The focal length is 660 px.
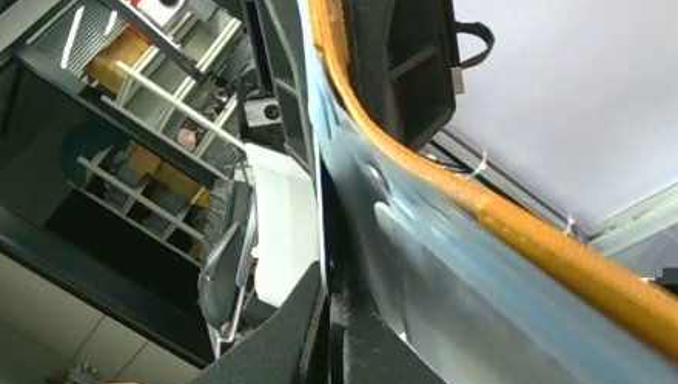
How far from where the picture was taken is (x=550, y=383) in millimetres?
106

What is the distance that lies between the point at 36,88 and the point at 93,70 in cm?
56.5

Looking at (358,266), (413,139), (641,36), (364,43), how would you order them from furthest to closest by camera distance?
1. (641,36)
2. (413,139)
3. (364,43)
4. (358,266)

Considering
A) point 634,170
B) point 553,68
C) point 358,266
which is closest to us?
point 358,266

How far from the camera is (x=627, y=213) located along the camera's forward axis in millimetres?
770

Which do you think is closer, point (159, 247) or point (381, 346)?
point (381, 346)

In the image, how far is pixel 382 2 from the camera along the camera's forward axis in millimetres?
183

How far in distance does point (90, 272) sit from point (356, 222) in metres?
4.35

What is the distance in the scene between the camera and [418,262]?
0.376 feet

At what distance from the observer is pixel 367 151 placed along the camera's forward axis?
0.11 meters

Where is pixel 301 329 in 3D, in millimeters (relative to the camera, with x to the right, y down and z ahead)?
(-6, 21, 101)

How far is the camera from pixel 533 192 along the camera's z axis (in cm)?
81.3

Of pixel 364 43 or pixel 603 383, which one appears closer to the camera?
pixel 603 383

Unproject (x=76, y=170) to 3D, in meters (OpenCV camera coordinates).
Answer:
(-1.759, -0.146, 4.515)

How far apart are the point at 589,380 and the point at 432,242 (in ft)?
0.10

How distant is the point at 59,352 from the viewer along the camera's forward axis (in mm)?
4456

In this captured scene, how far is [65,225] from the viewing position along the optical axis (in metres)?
4.33

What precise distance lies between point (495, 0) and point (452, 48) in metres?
0.46

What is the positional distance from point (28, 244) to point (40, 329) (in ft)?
2.19

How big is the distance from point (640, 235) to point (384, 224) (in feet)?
2.29

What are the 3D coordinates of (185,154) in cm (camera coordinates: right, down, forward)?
(-102.6, -25.0, 451.3)

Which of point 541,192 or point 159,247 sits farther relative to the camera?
point 159,247

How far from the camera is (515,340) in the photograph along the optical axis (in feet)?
0.35
